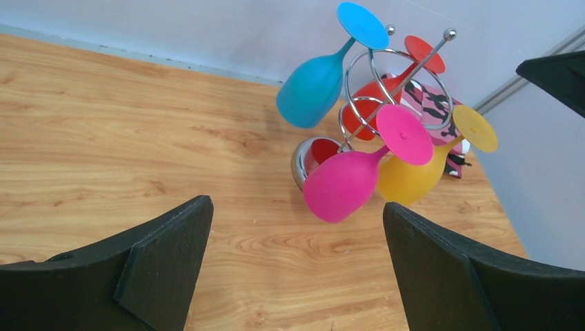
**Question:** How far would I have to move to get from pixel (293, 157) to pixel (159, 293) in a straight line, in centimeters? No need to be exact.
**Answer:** 45 centimeters

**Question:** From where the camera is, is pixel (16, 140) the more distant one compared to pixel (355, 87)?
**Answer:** No

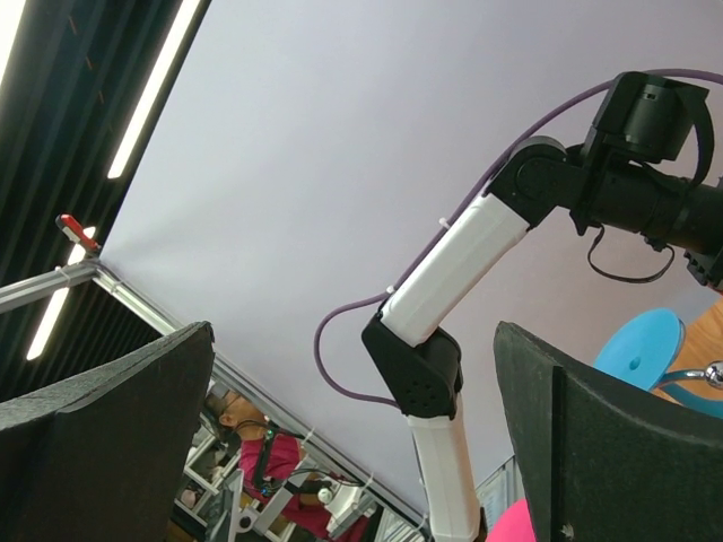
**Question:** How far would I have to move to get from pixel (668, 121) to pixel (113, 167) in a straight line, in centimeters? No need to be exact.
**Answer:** 298 centimeters

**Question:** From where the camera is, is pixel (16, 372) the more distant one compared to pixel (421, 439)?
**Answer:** Yes

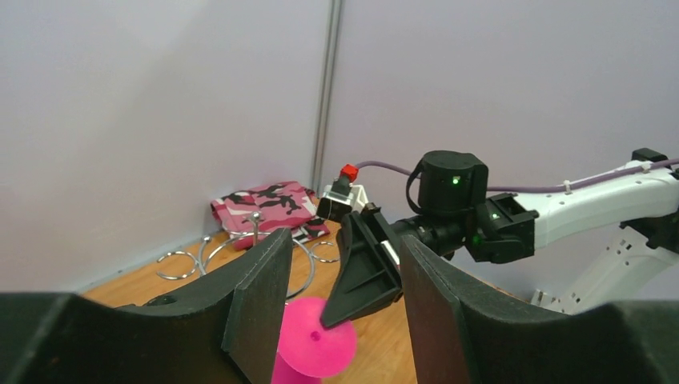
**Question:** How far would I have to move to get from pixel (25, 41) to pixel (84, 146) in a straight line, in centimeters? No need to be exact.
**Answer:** 17 centimeters

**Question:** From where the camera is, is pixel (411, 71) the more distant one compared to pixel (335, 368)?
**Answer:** Yes

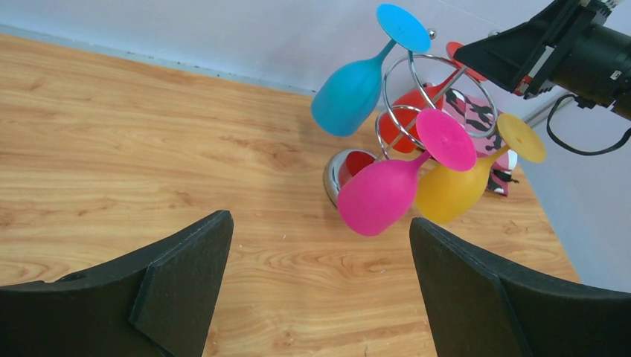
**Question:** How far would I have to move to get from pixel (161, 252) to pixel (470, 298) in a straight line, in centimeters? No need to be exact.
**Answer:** 9 centimeters

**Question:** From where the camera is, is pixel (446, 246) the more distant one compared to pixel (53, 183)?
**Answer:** No

